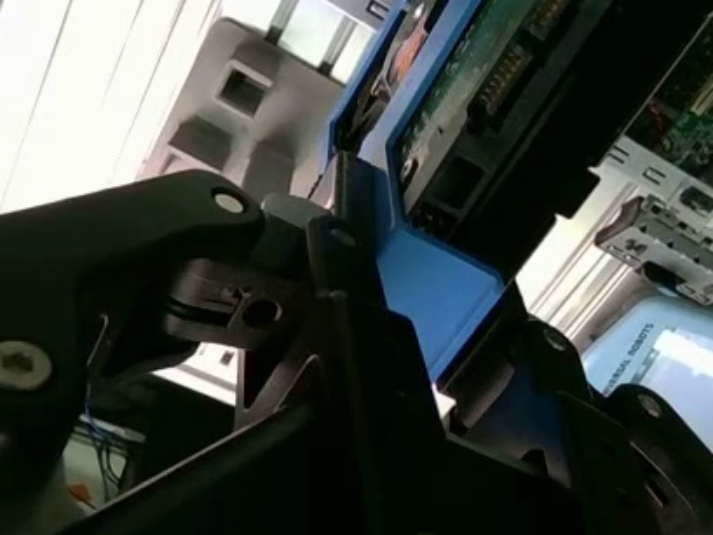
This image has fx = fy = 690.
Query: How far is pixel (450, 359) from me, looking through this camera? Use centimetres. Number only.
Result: 13.6
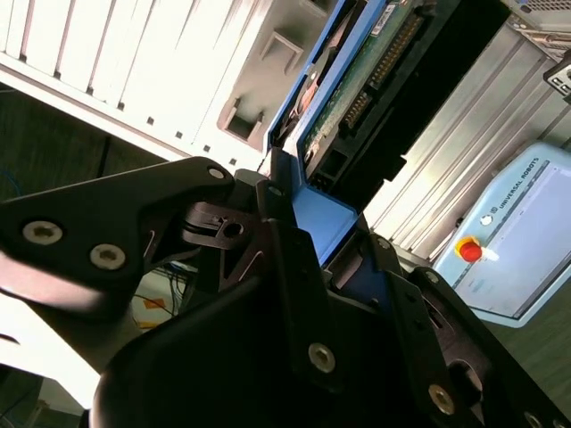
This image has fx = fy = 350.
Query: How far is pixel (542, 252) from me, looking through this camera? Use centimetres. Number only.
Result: 54.5
